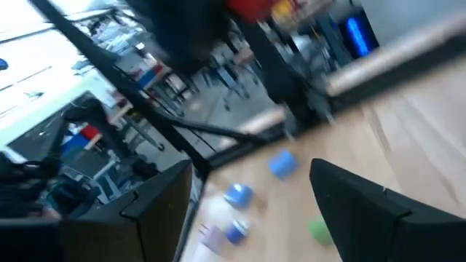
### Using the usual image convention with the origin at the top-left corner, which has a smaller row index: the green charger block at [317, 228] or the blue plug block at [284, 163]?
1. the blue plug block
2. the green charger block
1

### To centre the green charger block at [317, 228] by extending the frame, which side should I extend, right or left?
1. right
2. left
1

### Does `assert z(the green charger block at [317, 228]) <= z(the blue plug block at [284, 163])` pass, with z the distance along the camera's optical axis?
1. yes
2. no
1

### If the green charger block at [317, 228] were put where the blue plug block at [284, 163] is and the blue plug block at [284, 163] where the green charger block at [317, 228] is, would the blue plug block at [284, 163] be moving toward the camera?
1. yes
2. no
1

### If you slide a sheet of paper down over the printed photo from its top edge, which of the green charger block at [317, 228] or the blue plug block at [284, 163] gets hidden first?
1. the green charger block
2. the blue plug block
2

